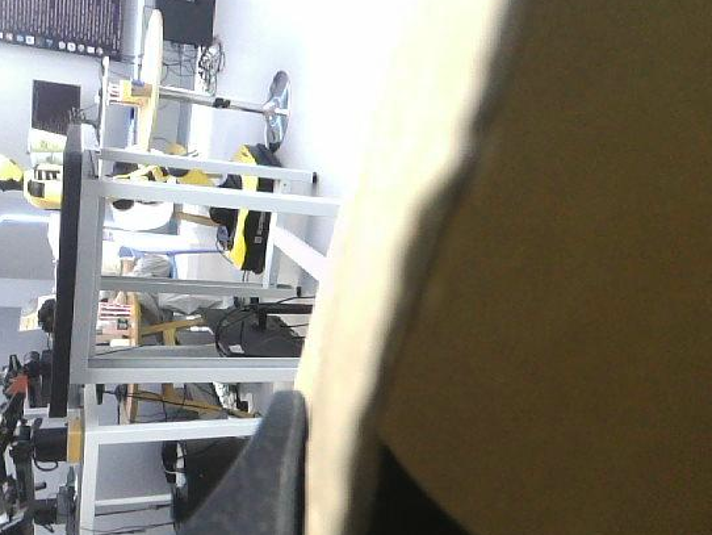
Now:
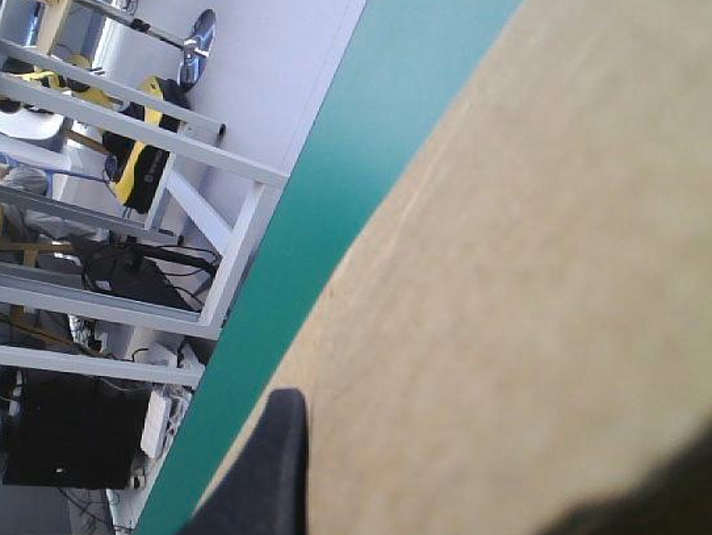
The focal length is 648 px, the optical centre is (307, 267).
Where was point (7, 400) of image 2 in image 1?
[172, 473]
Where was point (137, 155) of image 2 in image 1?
[243, 221]
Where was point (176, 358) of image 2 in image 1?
hidden
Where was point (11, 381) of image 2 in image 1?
[173, 455]
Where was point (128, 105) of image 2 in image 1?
[226, 178]
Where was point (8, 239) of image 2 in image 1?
[147, 324]
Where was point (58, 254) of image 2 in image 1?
[194, 328]
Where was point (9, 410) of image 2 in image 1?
[176, 482]
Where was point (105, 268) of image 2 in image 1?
[235, 333]
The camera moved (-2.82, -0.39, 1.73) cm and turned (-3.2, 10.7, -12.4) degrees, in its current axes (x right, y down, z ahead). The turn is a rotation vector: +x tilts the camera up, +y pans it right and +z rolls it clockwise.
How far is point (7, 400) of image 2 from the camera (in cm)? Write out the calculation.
Same point in image 1: (172, 473)
Lens distortion: small
With the camera's turn undone = (172, 473) rotated by (3.2, -10.7, 12.4) degrees = (3, 397)
Shift in x = 3 - 7 = -4 px, too small to triangulate
Depth ≈ 225.6 cm
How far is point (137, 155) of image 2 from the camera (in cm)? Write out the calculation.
Same point in image 1: (243, 221)
Lens distortion: small
With the camera's turn undone = (243, 221) rotated by (3.2, -10.7, 12.4) degrees = (133, 156)
Shift in x = 133 - 137 = -4 px, too small to triangulate
Depth ≈ 330.3 cm
